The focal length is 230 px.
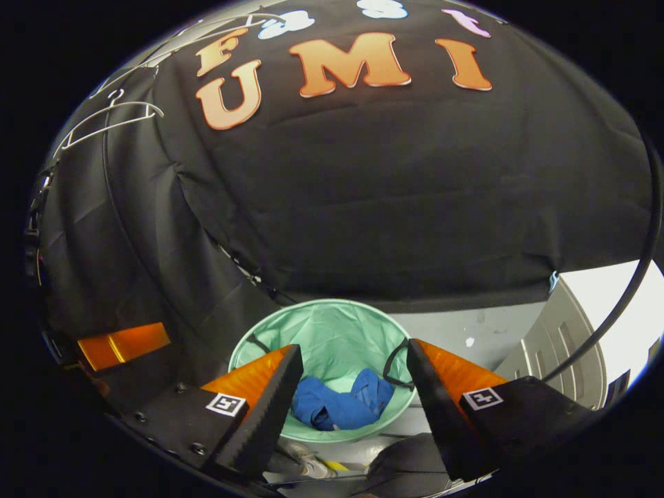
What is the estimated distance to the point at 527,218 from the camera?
2.105ft

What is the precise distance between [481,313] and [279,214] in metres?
1.153

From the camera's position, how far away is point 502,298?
2.869 feet

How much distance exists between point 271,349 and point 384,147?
75.2cm

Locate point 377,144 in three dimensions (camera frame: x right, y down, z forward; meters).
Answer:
(0.145, -0.396, 0.649)

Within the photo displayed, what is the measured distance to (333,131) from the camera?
25.54 inches

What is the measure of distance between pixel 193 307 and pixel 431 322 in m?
1.197

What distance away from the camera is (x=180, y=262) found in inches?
32.28

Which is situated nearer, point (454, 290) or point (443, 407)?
point (443, 407)

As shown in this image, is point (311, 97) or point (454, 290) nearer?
point (311, 97)

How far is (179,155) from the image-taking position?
776 mm

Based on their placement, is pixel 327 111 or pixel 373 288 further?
pixel 373 288

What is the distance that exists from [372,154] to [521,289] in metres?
1.046

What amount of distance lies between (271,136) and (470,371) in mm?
875

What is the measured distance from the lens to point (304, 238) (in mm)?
931

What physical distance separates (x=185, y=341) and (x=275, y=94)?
117.6 centimetres

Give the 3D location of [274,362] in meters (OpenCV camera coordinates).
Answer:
(-0.037, 0.080, 0.118)

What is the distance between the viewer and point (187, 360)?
69.9 cm

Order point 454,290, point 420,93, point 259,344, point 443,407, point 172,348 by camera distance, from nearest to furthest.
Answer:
point 443,407 < point 259,344 < point 420,93 < point 172,348 < point 454,290

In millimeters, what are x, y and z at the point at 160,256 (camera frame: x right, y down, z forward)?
(-749, 33, 745)

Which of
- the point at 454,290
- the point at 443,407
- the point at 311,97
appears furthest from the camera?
the point at 454,290

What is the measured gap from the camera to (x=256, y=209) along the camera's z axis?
0.900 metres

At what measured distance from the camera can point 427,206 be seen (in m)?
0.738
